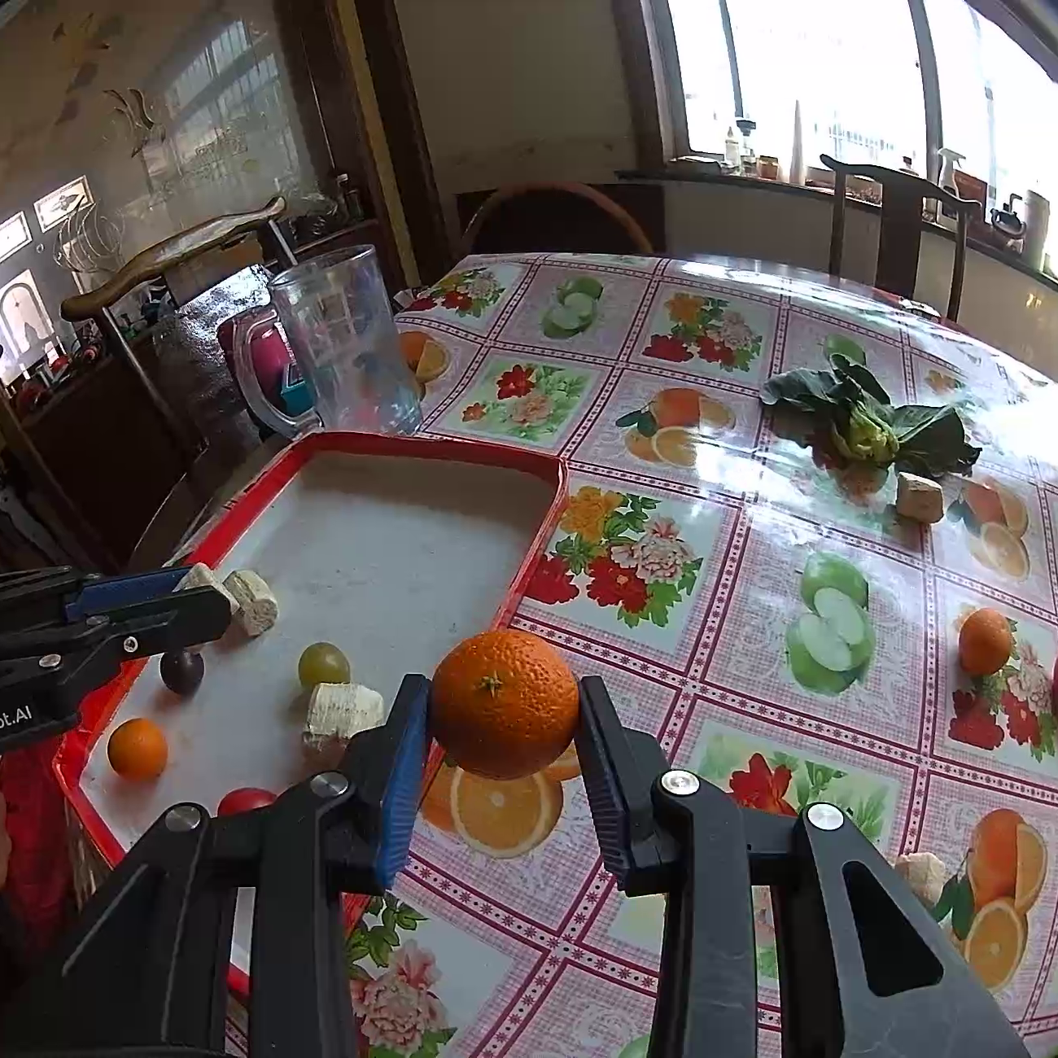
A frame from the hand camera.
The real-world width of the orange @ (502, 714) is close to 3.3 centimeters.
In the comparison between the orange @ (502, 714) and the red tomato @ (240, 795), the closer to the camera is the orange.
